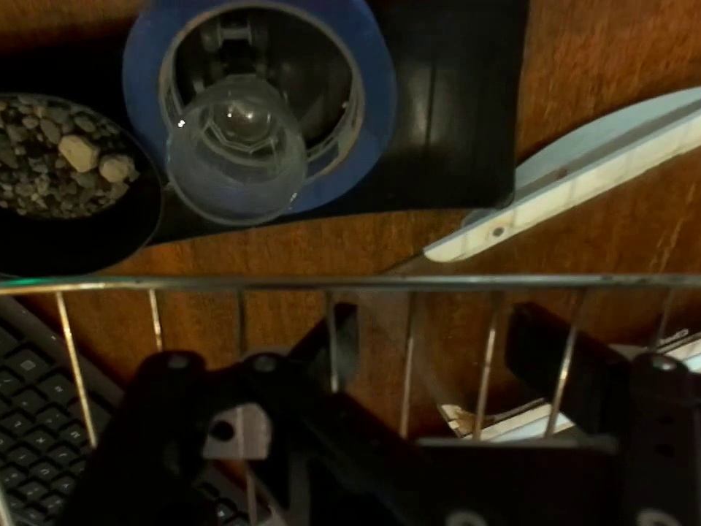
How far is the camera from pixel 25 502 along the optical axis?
0.366m

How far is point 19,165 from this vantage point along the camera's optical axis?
0.764 ft

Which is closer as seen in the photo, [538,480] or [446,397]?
[538,480]

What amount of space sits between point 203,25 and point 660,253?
298mm

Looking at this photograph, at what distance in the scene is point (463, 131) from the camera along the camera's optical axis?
9.88 inches

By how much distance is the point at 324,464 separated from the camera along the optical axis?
97mm

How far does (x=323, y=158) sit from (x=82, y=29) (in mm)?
119

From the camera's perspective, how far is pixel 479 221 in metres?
0.270

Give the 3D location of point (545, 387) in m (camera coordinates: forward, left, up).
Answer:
(0.141, -0.050, -0.032)

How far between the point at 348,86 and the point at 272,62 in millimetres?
33

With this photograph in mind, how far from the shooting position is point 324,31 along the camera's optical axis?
8.03 inches

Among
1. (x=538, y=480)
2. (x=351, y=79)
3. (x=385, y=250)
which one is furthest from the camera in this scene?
(x=385, y=250)

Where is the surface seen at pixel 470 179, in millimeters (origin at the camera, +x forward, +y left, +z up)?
(264, -58, 41)

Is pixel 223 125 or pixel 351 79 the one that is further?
pixel 223 125

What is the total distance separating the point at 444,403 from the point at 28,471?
0.295m

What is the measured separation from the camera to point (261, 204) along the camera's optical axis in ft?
0.752

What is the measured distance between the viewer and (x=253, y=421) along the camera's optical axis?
0.370ft

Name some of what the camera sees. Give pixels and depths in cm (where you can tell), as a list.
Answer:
- blue tape roll [376,94]: 21.9 cm
- rack [369,283]
